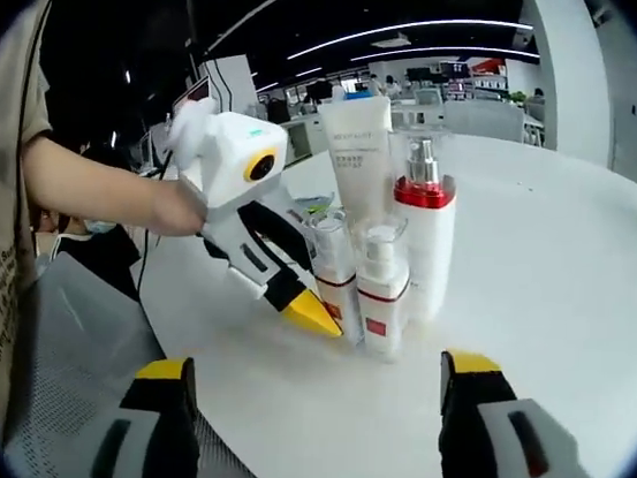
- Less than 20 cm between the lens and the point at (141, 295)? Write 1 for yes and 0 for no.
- 0
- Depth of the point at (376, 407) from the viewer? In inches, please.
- 5.7 in
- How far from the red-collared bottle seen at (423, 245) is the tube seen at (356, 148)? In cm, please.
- 8.3 cm
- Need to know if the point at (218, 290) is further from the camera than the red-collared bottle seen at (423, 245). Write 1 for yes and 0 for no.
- 1
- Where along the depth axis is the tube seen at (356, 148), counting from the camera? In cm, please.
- 16.6 cm
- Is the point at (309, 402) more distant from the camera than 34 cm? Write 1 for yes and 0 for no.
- 0
